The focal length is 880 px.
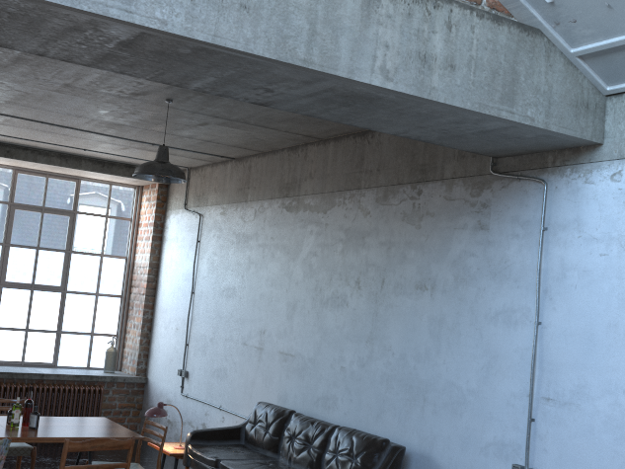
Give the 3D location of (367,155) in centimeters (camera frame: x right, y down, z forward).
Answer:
(55, -79, 867)

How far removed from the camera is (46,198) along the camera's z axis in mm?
13143

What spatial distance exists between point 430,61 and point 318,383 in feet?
14.8

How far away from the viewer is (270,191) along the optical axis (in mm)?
10389

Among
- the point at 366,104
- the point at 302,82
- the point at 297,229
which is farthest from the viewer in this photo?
the point at 297,229

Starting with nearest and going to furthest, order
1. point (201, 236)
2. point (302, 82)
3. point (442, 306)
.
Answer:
point (302, 82)
point (442, 306)
point (201, 236)

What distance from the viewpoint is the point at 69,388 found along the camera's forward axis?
40.5ft

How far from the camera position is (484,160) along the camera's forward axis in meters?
7.16

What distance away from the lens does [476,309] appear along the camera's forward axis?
7028 mm

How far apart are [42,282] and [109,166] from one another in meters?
2.03

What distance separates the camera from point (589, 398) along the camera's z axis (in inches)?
234

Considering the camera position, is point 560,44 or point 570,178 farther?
point 570,178

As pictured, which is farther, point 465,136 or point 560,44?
point 465,136

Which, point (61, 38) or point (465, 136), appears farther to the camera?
point (465, 136)

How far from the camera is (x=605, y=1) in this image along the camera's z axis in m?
5.29

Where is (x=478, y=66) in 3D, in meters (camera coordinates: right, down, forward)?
(1.05, -1.07, 5.51)

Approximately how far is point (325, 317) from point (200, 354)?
3.05 metres

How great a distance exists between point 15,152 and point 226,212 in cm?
315

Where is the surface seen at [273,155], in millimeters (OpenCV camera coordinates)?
(-457, -942, 10417)

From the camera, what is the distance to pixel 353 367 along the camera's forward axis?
8426 mm

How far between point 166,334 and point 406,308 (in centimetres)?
564

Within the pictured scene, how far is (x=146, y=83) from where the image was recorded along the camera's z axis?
25.2ft

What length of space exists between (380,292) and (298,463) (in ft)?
5.79
